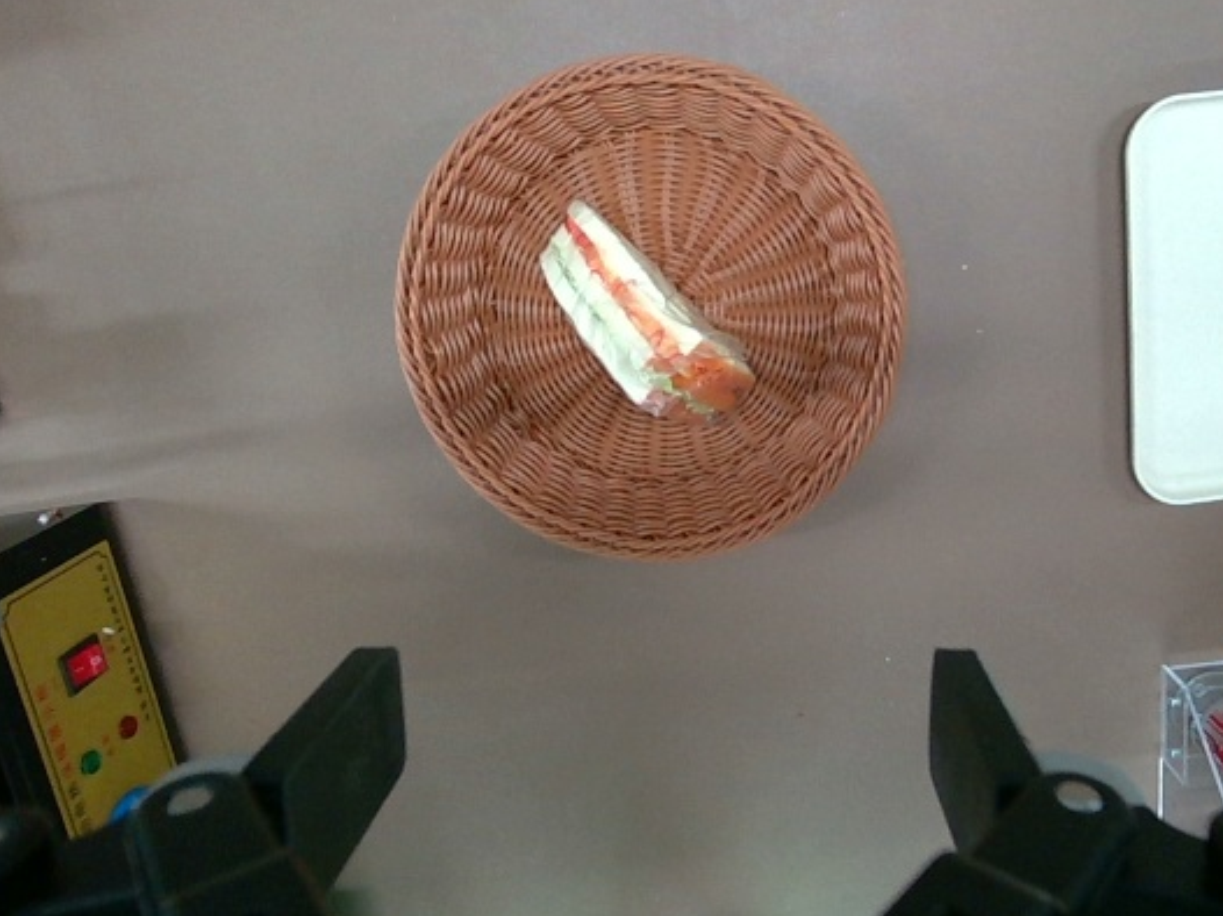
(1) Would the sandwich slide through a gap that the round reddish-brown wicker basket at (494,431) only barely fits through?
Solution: yes
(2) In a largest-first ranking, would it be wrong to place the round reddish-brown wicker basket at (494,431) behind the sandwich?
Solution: yes
